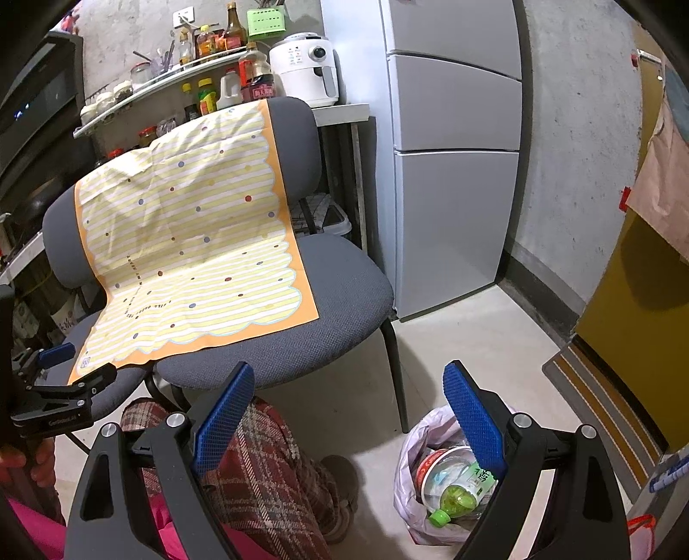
> Which of the two, pixel (357, 321) or pixel (254, 103), is further from the camera?
pixel (254, 103)
> If you measured from the camera, would pixel (236, 319) or pixel (464, 274) be closer?
pixel (236, 319)
> How far is pixel (198, 266) from where the picture was taken, in centimetres? No need to be exact. Digits only.
57
> Measure the straight-line distance from pixel (357, 321) to pixel (303, 273). (Unit: centimetres) No need to be exact. Digits only.
16
